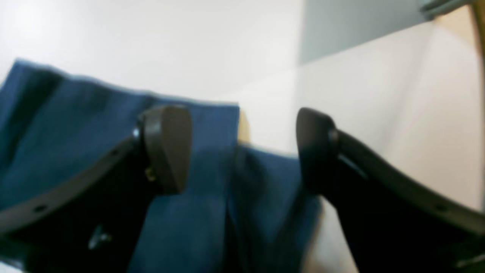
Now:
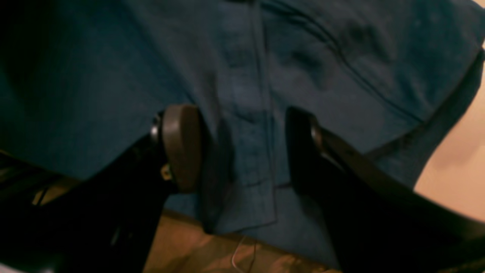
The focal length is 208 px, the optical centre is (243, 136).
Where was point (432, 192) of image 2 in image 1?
out of view
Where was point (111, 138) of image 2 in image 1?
out of view
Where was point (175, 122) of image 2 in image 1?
moved
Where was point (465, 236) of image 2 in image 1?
on the gripper
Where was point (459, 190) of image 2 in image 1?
out of view
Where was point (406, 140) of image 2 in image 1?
out of view
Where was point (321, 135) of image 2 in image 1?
on the gripper
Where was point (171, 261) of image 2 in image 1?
out of view
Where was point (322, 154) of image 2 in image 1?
on the gripper
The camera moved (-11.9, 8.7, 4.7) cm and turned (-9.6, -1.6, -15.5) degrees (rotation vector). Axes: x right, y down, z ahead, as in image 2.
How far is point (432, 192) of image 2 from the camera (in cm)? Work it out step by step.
Same point in image 1: out of view, so can't triangulate
Depth by eye: about 15.8 cm
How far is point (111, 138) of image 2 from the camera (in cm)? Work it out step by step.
Same point in image 1: out of view, so can't triangulate
Depth by eye: about 11.0 cm
